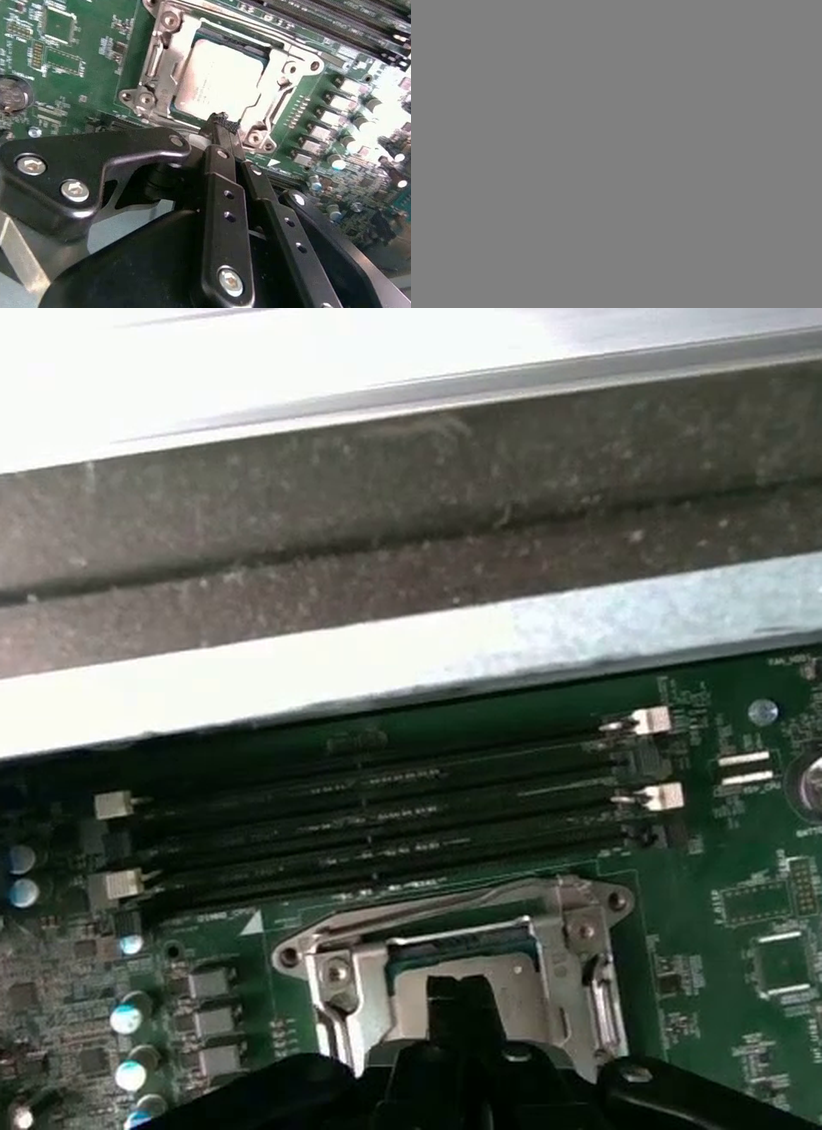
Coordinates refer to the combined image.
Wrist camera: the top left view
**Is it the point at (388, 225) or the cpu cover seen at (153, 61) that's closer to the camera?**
cpu cover seen at (153, 61)

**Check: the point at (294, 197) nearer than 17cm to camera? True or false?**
True

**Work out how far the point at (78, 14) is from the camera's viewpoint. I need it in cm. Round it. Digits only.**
16

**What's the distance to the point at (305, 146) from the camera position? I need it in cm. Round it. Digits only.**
19

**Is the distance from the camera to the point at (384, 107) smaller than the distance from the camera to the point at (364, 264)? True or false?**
False

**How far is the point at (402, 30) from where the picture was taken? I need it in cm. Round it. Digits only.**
16

